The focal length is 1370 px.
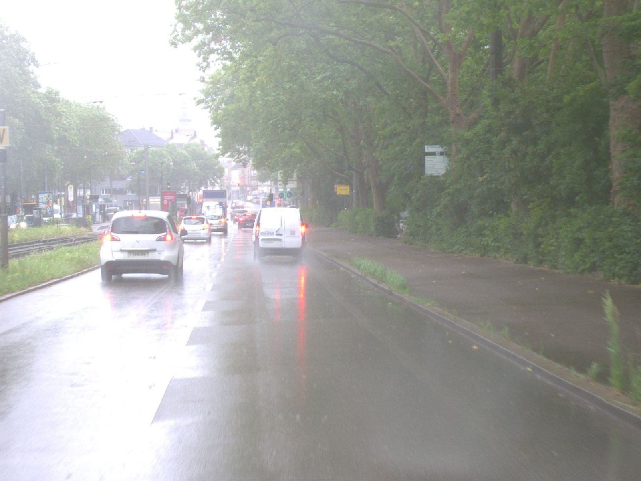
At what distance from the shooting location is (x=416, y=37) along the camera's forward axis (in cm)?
5771

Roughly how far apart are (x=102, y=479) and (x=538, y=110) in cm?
2790

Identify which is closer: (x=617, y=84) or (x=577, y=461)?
(x=577, y=461)

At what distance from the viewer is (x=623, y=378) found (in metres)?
11.2

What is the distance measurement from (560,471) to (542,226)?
2536 cm

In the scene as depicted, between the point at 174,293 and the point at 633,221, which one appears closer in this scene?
the point at 633,221

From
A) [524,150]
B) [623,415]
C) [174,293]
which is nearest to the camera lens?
[623,415]

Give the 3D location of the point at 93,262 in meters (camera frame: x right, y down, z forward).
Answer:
(-6.05, 0.59, 36.39)

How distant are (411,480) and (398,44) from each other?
45587 millimetres

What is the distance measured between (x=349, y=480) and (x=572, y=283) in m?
18.3

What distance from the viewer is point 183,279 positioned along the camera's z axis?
30.7 meters

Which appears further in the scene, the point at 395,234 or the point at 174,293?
the point at 395,234

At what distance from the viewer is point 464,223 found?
155 ft

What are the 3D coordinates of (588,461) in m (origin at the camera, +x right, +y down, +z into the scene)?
(1.69, 1.39, 8.73)

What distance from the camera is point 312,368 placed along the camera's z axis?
13.9 m

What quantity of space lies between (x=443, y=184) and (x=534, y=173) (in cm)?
1177

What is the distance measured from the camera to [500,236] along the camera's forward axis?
3973 cm

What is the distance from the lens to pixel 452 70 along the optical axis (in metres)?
50.5

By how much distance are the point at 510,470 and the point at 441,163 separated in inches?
1766

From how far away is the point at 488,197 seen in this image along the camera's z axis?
41427mm

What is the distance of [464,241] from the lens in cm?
4691

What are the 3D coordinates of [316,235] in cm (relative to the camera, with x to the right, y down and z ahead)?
(-14, -17, 4472)

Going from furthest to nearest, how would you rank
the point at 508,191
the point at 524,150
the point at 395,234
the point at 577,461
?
1. the point at 395,234
2. the point at 508,191
3. the point at 524,150
4. the point at 577,461
